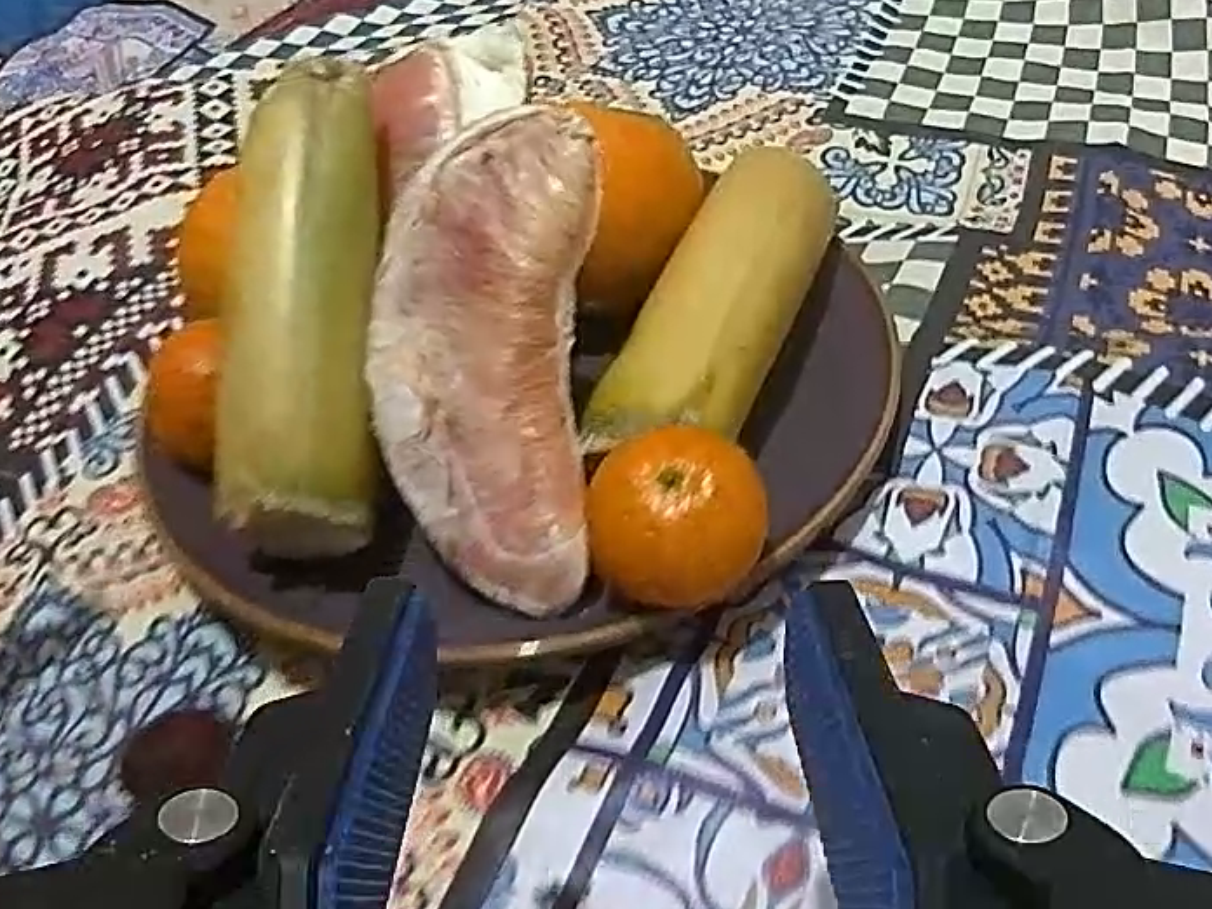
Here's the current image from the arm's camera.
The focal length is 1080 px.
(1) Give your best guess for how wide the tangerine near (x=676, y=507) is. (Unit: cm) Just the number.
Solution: 3.3
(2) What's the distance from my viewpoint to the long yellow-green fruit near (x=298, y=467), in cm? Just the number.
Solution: 21.1
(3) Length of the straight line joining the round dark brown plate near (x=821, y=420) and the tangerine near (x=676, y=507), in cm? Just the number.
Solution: 6.5
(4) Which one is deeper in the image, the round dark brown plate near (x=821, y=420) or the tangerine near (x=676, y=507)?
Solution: round dark brown plate
